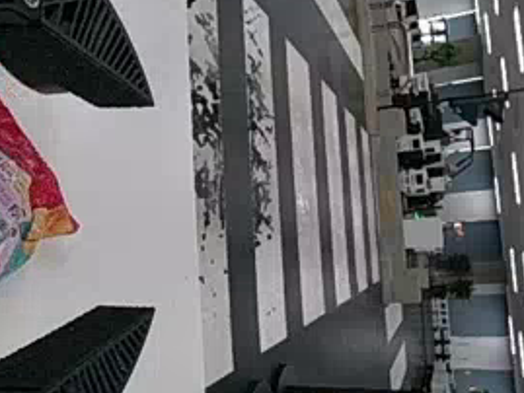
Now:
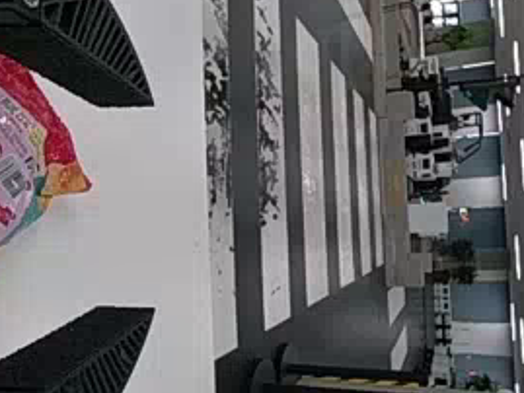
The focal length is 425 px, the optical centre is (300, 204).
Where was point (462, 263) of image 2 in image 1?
[459, 277]
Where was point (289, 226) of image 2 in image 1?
[283, 246]
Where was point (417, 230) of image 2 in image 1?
[413, 246]
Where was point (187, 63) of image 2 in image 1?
[175, 97]
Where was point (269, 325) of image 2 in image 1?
[265, 347]
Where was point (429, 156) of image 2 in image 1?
[422, 171]
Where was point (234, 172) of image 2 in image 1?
[227, 193]
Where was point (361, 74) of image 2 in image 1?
[352, 93]
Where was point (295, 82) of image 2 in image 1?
[286, 103]
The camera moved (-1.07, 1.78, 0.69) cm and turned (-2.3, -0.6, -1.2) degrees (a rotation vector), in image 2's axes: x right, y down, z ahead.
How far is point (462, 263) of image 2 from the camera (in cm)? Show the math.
Match in image 1: (459, 277)
Lens distortion: small
Without the rotation = (459, 277) rotated by (2.3, 0.6, 1.2) degrees = (462, 263)
Parallax in x = 462 − 462 = 0 px, too small to triangulate
Depth ≈ 1381.9 cm
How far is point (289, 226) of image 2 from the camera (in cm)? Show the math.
Match in image 1: (283, 246)
Lens distortion: small
Without the rotation = (283, 246) rotated by (2.3, 0.6, 1.2) degrees = (287, 229)
Parallax in y = 229 − 226 = 3 px, too small to triangulate
Depth ≈ 294.3 cm
